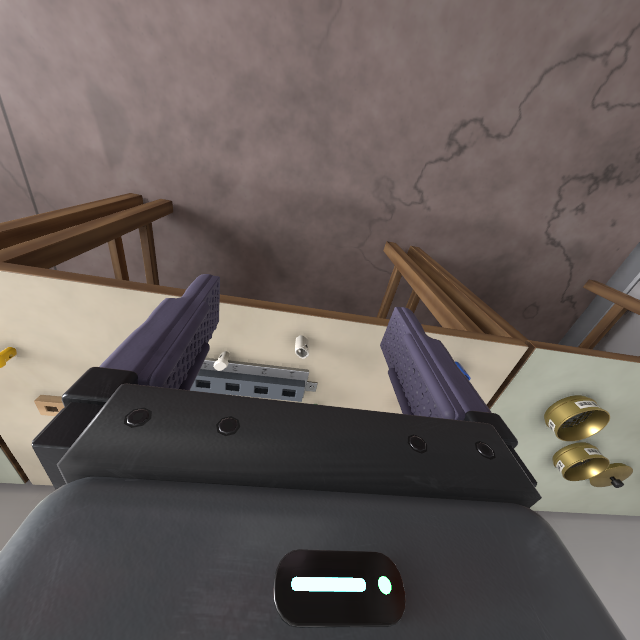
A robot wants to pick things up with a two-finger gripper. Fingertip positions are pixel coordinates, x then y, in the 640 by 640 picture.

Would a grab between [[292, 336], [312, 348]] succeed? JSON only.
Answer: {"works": true}

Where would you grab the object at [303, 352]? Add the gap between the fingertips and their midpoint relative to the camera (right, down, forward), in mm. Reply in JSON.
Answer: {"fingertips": [[293, 337], [311, 348]], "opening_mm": 39, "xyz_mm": [-31, 40, 474]}

